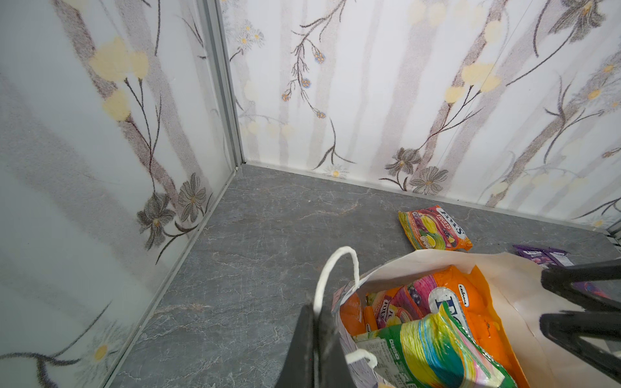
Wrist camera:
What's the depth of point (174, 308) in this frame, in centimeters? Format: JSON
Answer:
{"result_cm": 38.5}
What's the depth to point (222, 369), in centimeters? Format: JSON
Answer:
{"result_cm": 34.1}
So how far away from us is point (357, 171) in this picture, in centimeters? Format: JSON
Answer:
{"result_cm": 65.1}
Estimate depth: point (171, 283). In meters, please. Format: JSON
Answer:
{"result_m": 0.412}
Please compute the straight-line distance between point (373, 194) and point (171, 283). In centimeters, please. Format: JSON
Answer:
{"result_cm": 52.1}
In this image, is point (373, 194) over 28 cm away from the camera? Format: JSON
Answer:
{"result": true}
